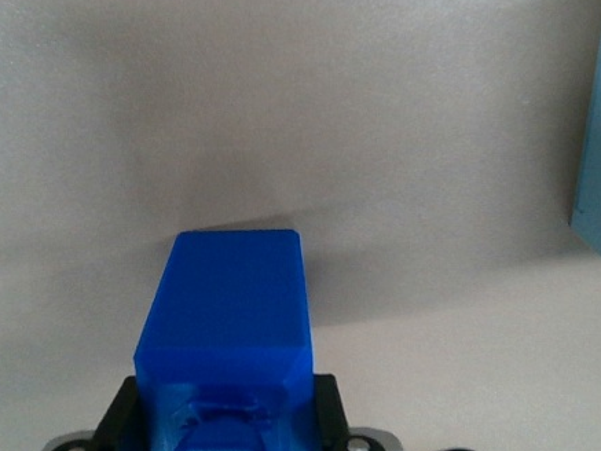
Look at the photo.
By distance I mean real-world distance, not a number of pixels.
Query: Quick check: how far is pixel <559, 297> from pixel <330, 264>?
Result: roughly 0.090m
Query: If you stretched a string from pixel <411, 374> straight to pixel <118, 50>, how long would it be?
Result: roughly 0.170m
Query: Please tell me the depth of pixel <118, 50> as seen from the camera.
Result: roughly 0.164m
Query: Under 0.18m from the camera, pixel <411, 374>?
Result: no
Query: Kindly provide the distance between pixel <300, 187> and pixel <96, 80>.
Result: roughly 0.077m
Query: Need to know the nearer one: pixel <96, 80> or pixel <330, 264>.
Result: pixel <96, 80>
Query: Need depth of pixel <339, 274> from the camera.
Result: roughly 0.204m
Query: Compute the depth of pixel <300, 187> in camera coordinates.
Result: roughly 0.187m
